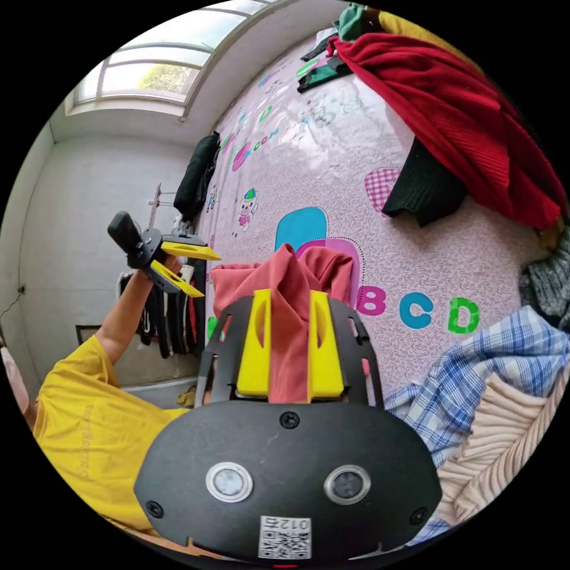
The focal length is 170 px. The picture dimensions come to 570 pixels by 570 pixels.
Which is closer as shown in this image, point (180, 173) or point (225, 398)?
point (225, 398)

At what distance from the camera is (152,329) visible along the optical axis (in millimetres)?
771

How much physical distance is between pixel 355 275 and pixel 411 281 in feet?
0.233

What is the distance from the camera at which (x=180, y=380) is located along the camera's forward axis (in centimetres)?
176.3

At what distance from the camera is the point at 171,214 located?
1.338 metres

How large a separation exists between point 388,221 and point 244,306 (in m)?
0.191

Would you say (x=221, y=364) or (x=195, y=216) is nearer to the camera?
(x=221, y=364)

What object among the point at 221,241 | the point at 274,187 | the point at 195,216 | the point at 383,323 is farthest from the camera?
the point at 195,216

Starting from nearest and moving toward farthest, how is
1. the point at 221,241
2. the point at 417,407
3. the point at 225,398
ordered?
the point at 225,398
the point at 417,407
the point at 221,241

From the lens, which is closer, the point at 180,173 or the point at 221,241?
the point at 221,241

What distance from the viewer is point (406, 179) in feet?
0.435

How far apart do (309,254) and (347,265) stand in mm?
52

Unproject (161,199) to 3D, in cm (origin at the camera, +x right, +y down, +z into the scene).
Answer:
(-117.1, -86.2, 115.8)

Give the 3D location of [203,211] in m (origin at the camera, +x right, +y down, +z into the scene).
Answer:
(-0.467, -0.452, 0.803)

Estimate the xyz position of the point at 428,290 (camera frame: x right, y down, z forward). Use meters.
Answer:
(0.151, -0.001, 0.140)

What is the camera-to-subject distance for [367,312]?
0.192 meters

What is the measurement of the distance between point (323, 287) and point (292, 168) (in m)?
0.264

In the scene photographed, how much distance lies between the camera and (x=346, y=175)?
20.9cm

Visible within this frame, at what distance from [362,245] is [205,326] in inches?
24.42

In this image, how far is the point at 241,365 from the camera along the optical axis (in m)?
0.067

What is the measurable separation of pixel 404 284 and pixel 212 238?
26.15 inches

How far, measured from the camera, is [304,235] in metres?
0.270

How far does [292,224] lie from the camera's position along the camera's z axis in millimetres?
291
